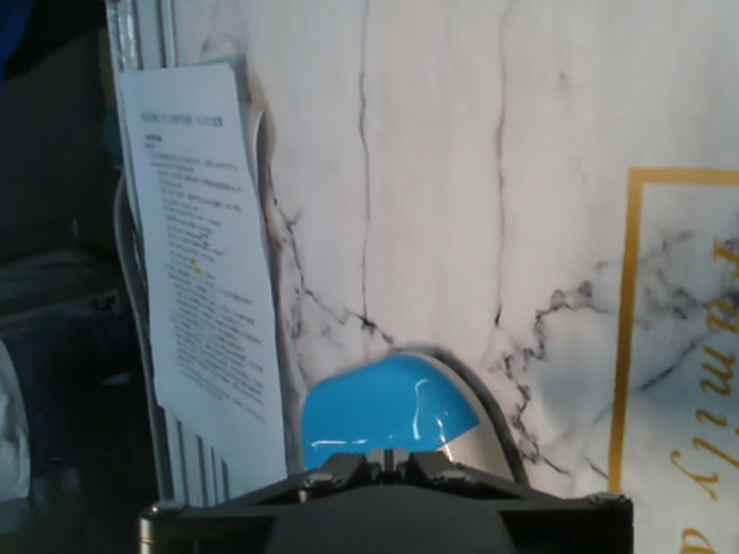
farthest of pixel (482,37) and pixel (177,128) = Pixel (177,128).
point-to-point distance pixel (482,37)–pixel (177,128) = 0.290 meters.
camera-to-pixel (476,128) distance = 0.290 meters.
farther item, pixel (652,465) vs pixel (88,57) = Pixel (88,57).
farther one between pixel (482,162) and pixel (633,213) = Pixel (482,162).
